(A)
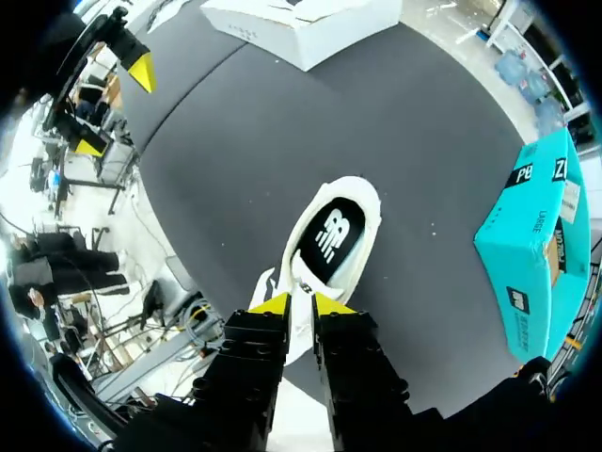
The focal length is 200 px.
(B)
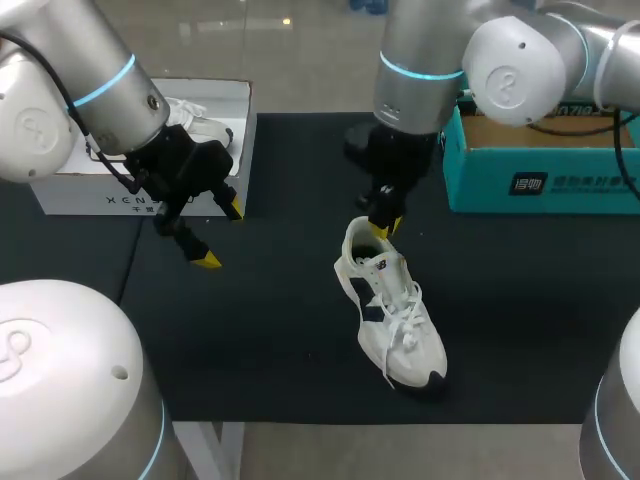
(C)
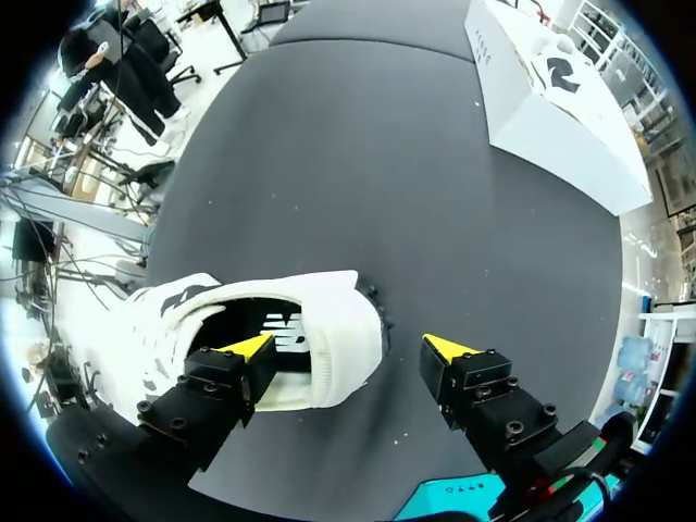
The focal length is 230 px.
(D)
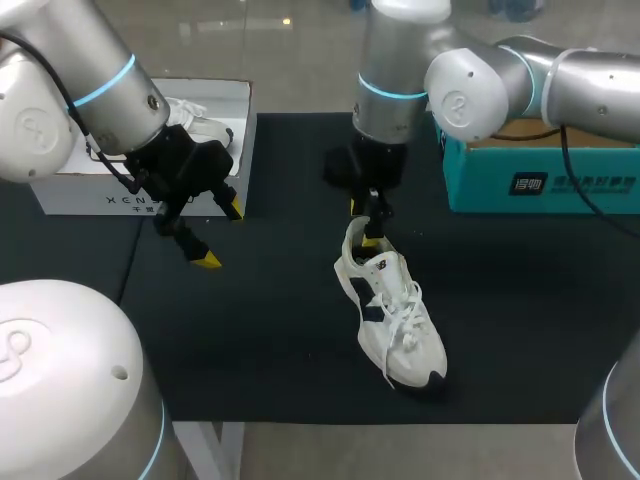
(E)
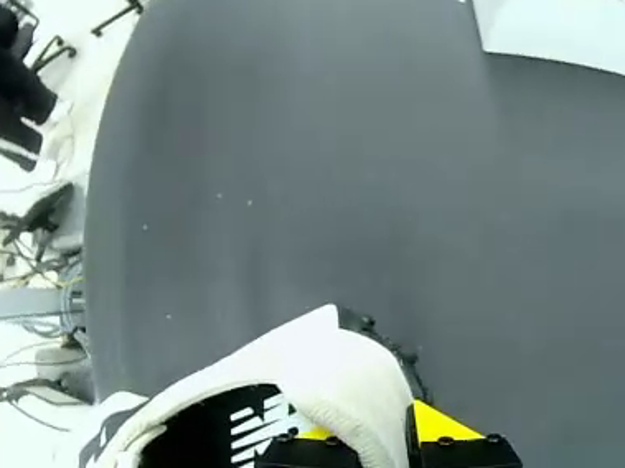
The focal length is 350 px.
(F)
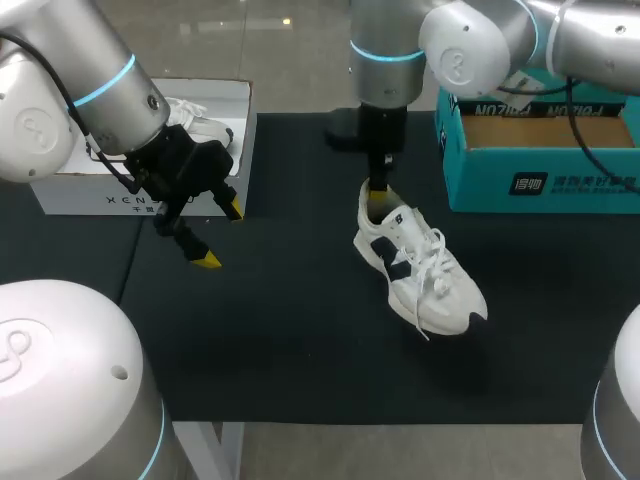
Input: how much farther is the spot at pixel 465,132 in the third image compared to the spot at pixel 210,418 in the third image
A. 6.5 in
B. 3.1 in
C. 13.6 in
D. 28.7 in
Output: A.
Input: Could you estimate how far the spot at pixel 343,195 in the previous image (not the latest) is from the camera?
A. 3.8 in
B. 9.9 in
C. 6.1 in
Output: B.
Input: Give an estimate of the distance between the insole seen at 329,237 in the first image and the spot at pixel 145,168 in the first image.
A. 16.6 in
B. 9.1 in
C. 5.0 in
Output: A.
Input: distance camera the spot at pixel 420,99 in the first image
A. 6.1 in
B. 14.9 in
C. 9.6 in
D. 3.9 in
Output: C.
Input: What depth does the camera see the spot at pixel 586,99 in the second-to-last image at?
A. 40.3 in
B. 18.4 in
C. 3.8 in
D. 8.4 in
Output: D.
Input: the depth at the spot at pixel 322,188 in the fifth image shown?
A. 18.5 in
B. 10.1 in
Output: B.
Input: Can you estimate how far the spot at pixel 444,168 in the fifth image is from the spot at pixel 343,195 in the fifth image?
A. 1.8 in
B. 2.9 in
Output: B.
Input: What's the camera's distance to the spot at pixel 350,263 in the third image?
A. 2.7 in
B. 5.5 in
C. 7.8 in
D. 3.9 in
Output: C.
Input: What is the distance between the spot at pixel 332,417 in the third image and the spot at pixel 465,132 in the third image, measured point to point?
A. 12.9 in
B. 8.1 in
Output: A.
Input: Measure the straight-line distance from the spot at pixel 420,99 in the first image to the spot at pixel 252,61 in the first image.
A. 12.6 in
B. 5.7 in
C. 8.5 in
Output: A.
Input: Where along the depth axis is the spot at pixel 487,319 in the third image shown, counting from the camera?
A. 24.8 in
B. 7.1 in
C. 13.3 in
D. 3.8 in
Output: B.
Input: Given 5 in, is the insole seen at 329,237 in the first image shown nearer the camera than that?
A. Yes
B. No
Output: B.
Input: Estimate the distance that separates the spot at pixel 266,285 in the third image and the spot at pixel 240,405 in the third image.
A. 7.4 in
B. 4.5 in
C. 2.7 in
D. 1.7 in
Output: C.
